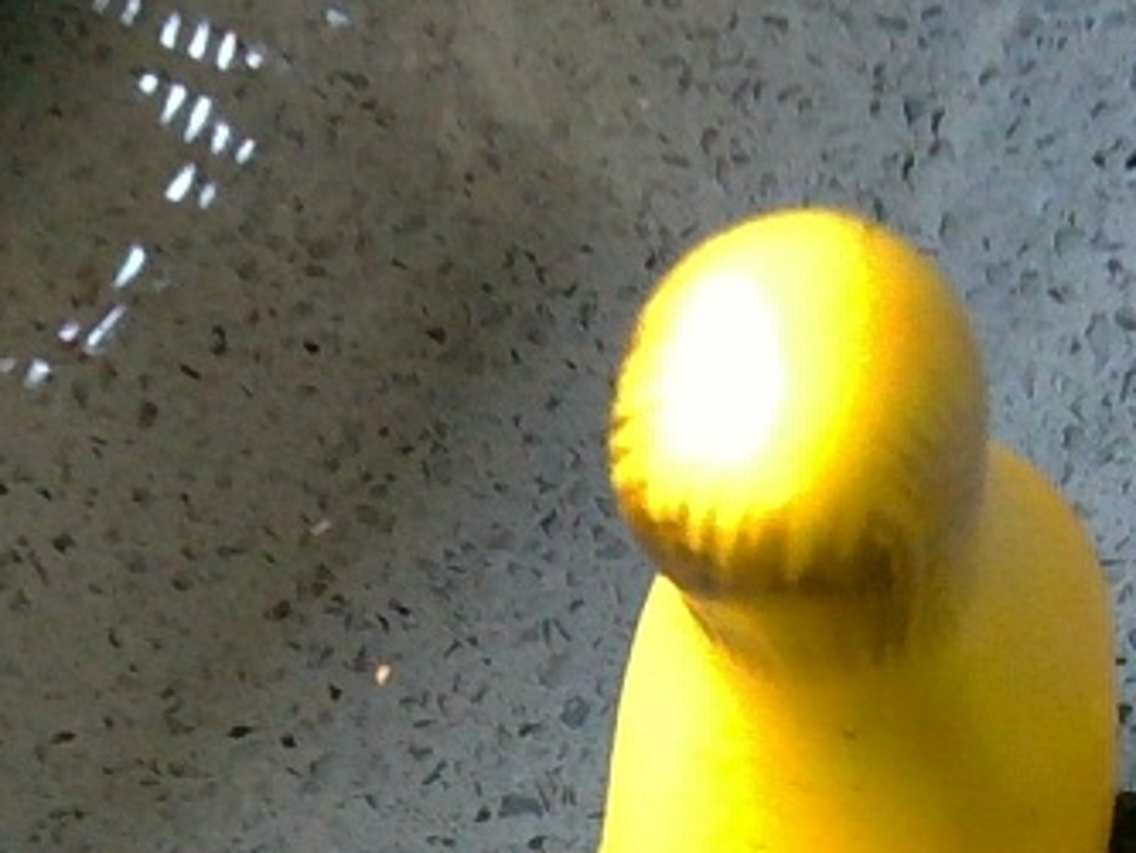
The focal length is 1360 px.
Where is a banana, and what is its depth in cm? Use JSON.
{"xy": [840, 851], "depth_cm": 7.9}
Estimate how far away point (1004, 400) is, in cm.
13.7
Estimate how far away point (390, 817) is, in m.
0.149
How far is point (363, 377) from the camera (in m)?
0.157
